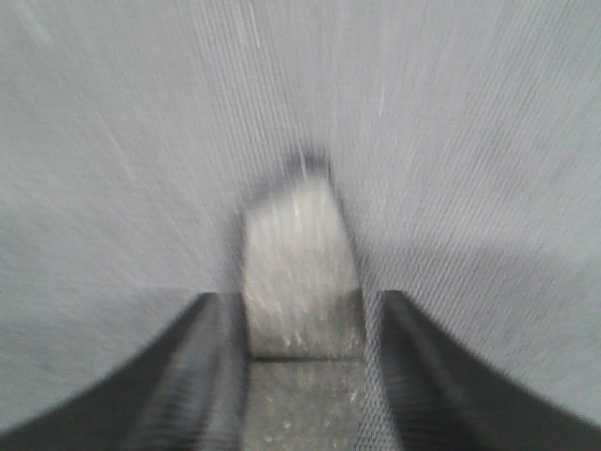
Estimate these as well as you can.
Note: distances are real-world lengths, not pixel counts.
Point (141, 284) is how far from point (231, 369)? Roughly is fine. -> Approx. 0.04 m
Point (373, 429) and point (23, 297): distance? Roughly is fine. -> Approx. 0.12 m
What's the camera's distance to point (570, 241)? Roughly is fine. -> Approx. 0.16 m
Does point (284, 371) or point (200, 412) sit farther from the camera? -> Point (284, 371)
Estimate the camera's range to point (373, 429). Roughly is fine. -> Approx. 0.16 m
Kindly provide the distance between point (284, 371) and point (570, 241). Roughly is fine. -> Approx. 0.10 m
